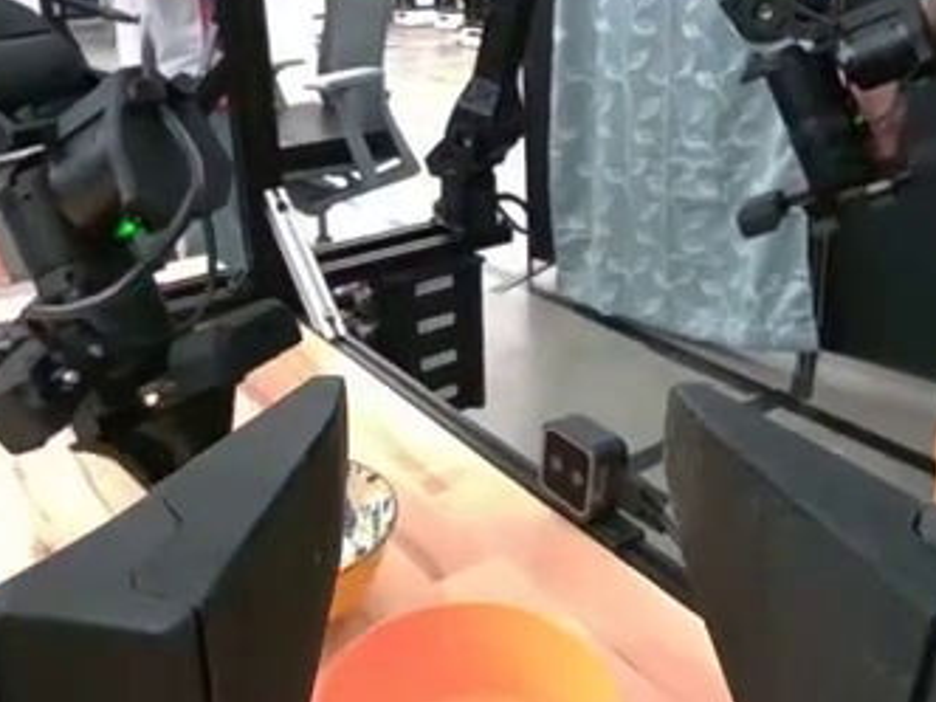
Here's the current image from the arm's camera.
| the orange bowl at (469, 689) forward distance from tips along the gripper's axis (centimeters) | 21.2 |
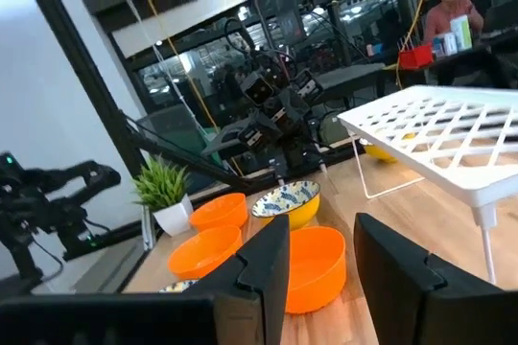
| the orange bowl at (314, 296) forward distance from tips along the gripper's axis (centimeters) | 16.7 |
